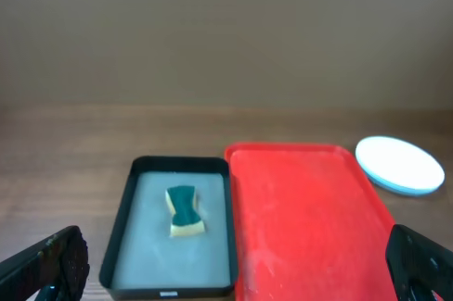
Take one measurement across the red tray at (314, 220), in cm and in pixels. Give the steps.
True size ≈ 28.9 cm
Opposite edges: (235, 223), (392, 219)
Size in the image = √((392 − 235)² + (223 − 219)²) = 157 px
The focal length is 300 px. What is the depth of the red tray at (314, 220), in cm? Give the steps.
Depth = focal length × true size / size in the image = 300 × 28.9 / 157 = 55.2 cm
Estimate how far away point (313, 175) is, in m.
0.647
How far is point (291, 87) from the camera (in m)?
0.852
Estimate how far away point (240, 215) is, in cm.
54.3
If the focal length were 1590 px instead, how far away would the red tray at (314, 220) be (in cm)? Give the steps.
Depth = focal length × true size / size in the image = 1590 × 28.9 / 157 = 292.7 cm
